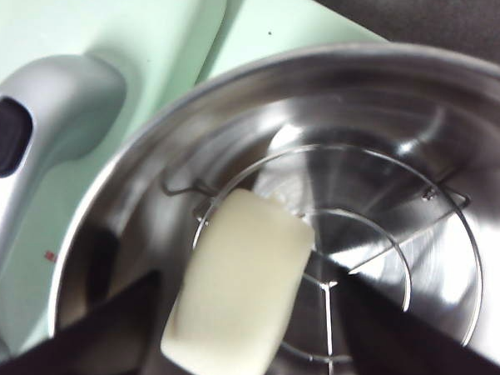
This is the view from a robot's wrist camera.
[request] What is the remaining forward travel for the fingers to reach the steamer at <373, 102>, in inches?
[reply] Roughly 0.3 in.
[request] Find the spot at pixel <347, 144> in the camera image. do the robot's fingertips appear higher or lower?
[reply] Lower.
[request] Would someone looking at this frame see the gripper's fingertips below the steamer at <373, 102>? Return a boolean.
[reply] True.
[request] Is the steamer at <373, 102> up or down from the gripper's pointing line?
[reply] Up.
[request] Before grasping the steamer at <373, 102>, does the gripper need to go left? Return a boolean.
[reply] False
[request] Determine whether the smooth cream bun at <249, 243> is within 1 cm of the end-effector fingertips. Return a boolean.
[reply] False
